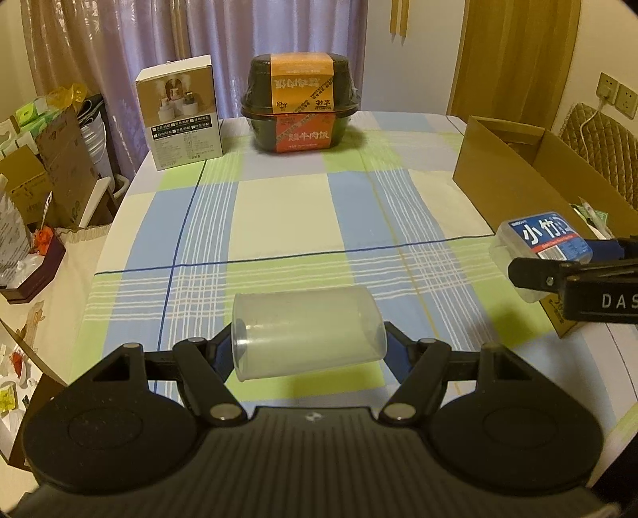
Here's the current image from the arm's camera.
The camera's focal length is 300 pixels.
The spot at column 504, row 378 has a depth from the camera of 3 inches.
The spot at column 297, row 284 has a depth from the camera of 13 inches.
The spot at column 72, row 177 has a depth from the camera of 33 inches.
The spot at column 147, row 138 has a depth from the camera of 17 inches.
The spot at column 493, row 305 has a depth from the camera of 12 inches.
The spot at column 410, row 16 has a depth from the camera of 29 inches.
